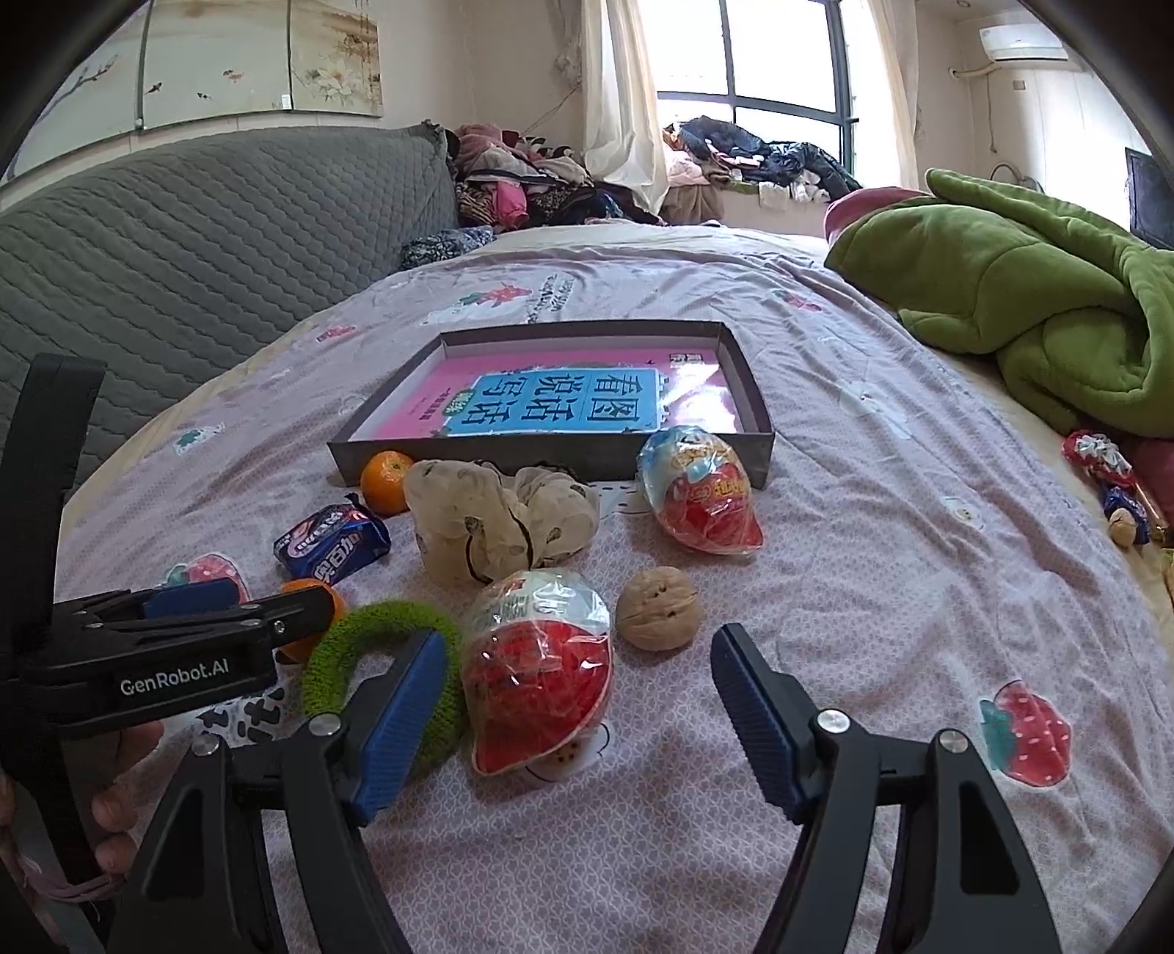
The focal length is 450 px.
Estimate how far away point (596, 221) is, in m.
1.61
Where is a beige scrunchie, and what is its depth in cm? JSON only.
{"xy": [500, 525], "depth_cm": 15.8}
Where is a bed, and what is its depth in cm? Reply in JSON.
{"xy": [844, 588], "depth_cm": 18.4}
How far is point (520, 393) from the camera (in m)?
0.37
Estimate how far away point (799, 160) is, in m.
1.87
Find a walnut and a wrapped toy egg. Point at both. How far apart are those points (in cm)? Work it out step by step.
Walnut: at (657, 607), depth ≈ 15.9 cm
Wrapped toy egg: at (540, 672), depth ≈ 11.8 cm
Difference across the image ≈ 4.0 cm
Depth difference = 15.9 − 11.8 = 4.1 cm
Distance = √(difference across the image² + depth difference²) = √(4.0² + 4.1²) = 5.7 cm
